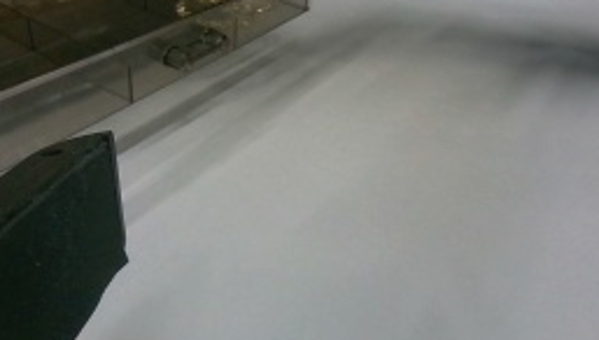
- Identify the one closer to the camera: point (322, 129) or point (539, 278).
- Point (539, 278).
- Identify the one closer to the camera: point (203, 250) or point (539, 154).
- Point (203, 250).
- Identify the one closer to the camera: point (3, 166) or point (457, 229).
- Point (3, 166).
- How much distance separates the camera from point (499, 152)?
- ~26.7 centimetres.
